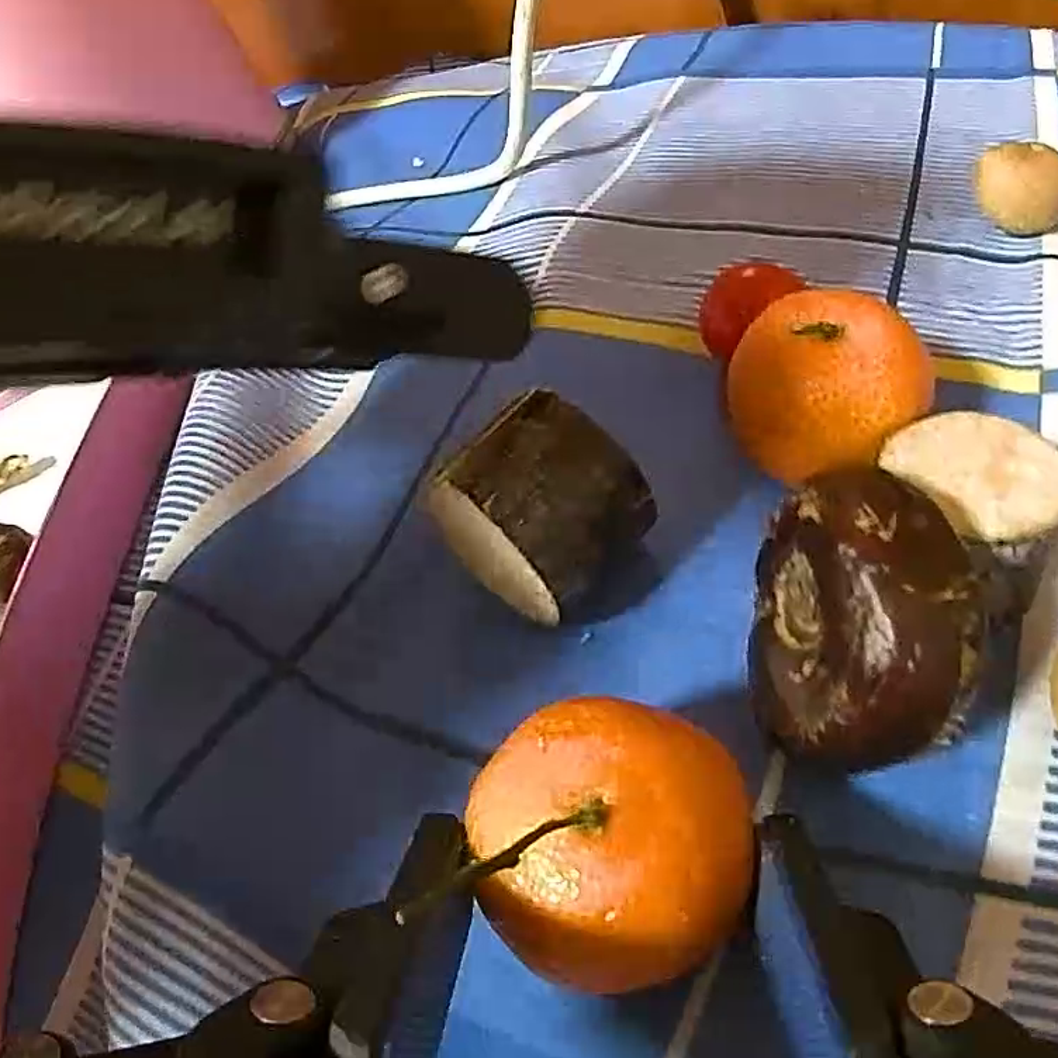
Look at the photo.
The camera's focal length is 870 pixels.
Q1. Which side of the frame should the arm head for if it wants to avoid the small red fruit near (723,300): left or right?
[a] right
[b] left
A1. b

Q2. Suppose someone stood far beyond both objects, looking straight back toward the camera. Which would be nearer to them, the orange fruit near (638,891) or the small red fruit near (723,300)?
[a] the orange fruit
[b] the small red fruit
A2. b

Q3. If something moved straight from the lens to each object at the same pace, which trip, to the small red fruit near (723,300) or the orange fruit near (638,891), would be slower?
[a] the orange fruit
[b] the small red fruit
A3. b

